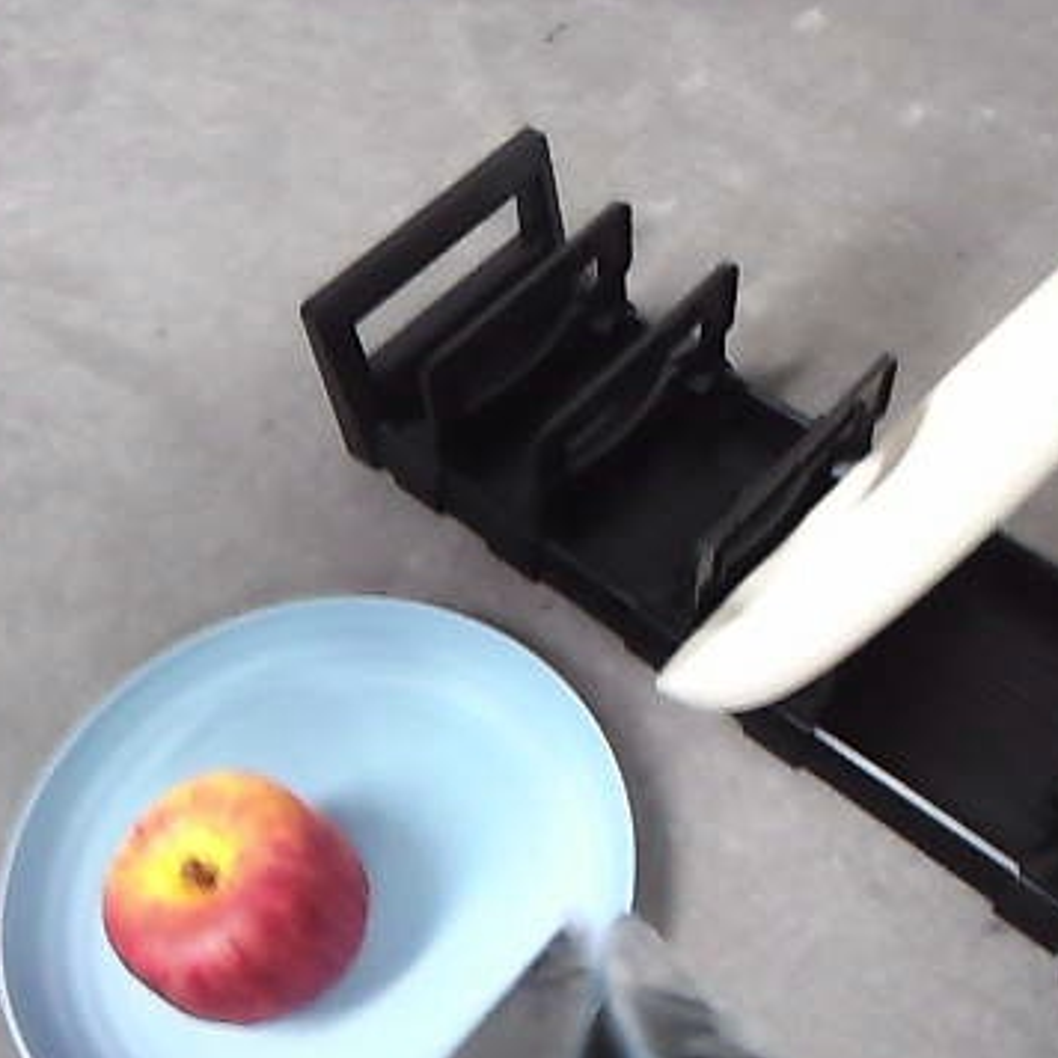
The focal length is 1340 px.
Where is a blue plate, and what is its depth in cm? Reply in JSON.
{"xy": [468, 777], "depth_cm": 45.0}
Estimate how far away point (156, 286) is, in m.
0.58
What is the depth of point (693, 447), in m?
0.51
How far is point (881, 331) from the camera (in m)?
0.54
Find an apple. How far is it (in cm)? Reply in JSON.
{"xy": [236, 896], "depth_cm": 36.6}
